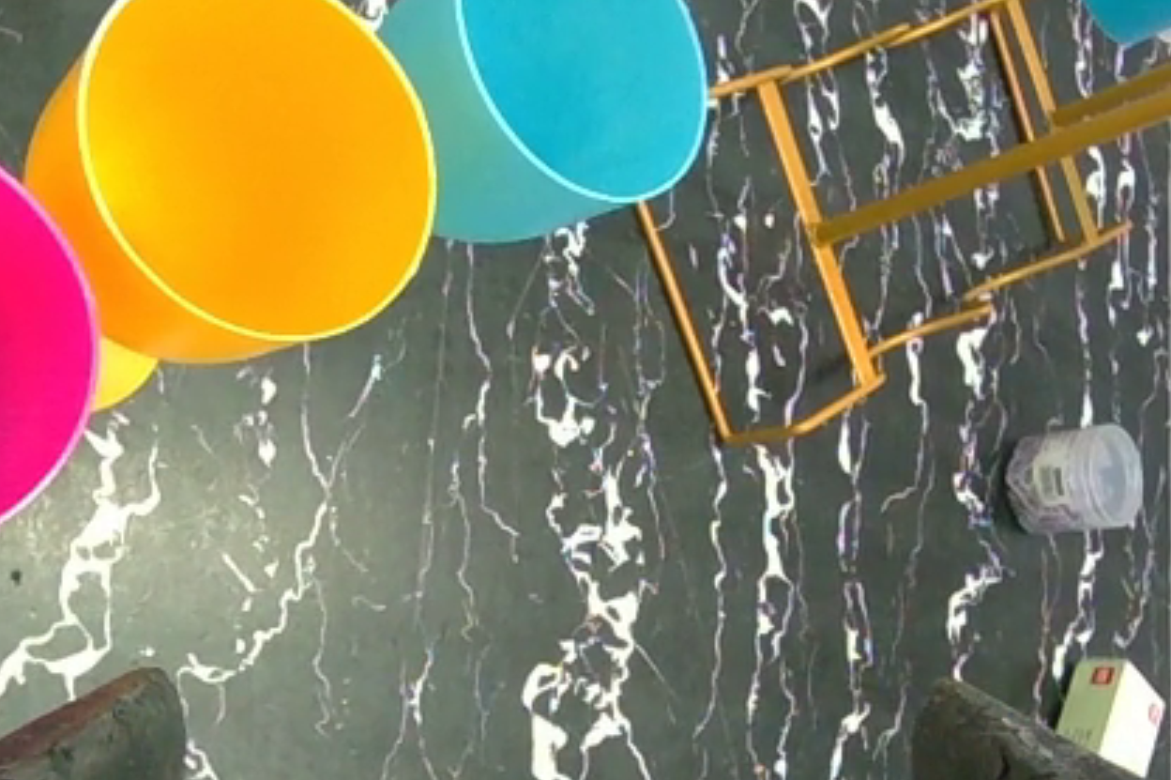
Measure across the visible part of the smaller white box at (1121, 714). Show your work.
Physical size ~ 5.8 cm
Edge pixels: (1069, 697), (1160, 727)
Apparent size = sqrt((1160 - 1069)**2 + (727 - 697)**2) = 96 px
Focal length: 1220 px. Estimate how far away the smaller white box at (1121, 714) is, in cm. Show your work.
Depth = focal length * physical size / apparent size = 1220 * 5.8 / 96 = 73.7 cm
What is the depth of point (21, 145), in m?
0.39
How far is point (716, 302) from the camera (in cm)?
57.8
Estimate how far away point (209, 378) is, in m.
0.42
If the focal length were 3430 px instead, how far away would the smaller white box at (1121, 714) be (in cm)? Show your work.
Depth = focal length * physical size / apparent size = 3430 * 5.8 / 96 = 207.2 cm
